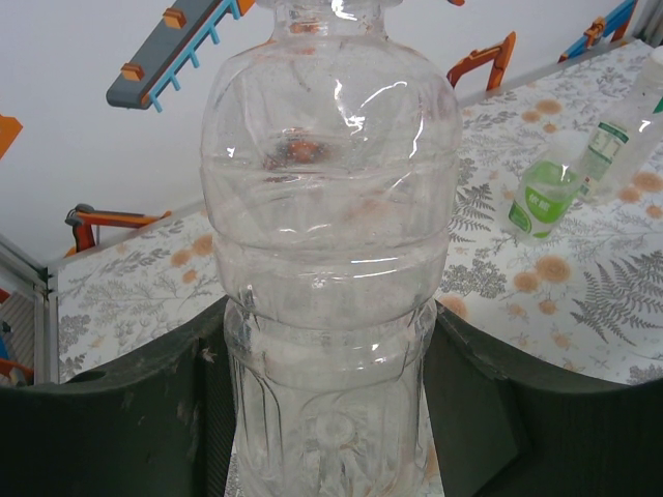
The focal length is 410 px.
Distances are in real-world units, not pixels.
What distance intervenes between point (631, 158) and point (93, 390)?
0.61m

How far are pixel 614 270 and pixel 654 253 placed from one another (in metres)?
0.06

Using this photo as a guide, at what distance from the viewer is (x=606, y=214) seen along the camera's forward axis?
1.817 ft

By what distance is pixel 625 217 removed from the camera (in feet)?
1.80

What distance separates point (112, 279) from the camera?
601mm

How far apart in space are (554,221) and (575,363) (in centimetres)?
16.8

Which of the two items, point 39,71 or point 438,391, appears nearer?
point 438,391

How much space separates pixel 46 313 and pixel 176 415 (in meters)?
0.66

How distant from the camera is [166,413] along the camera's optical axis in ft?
0.26

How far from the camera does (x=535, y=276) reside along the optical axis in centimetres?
51.6

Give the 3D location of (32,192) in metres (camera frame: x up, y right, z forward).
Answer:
(0.080, -0.413, 0.562)

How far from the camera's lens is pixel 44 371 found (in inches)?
21.92

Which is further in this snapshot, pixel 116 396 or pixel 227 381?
pixel 227 381

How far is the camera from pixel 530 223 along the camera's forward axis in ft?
1.67

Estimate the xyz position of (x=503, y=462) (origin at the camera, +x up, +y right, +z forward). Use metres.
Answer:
(-0.036, 0.030, 0.068)

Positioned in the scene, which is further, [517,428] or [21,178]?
[21,178]

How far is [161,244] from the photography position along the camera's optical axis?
0.62 meters
